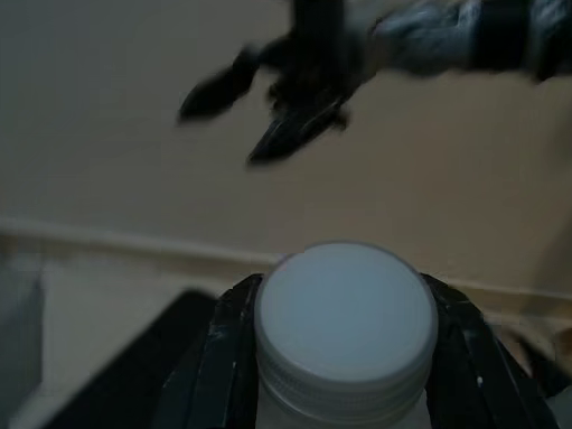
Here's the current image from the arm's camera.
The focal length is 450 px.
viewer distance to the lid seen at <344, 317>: 8.1 centimetres
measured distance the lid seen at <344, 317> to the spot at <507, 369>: 2.8 centimetres
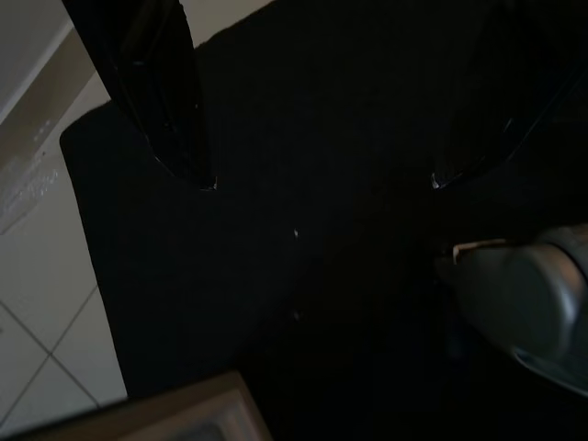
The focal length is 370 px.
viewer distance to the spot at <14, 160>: 70.6 centimetres
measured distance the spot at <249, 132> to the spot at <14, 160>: 49.6 centimetres
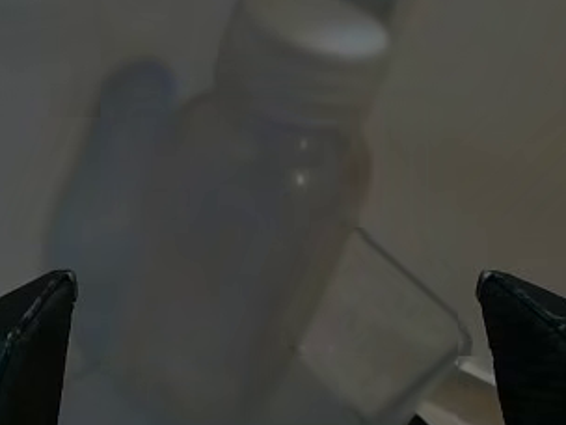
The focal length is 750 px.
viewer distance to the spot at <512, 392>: 9.9 centimetres
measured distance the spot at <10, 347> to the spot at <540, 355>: 6.2 centimetres
